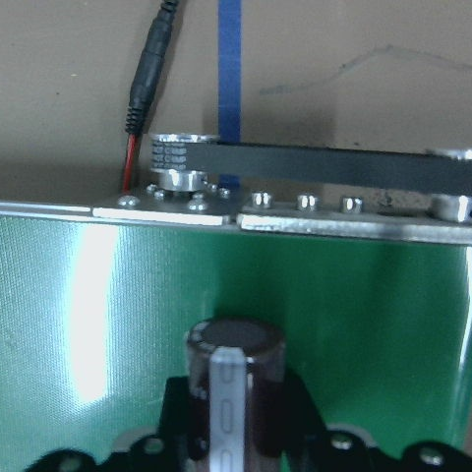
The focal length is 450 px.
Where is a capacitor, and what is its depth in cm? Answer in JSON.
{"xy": [234, 379], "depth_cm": 12.5}
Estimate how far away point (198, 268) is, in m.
0.15
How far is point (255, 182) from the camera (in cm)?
20.7
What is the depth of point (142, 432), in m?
0.12
